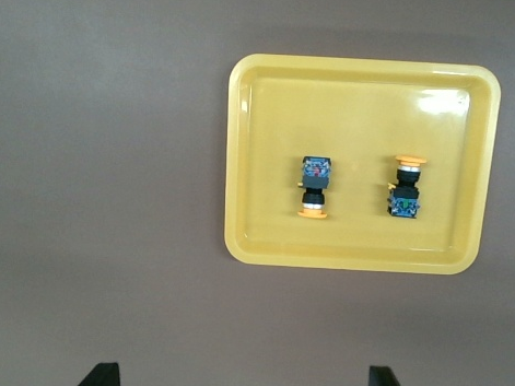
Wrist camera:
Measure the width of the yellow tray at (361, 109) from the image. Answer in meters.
0.335
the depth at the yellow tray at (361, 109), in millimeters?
548
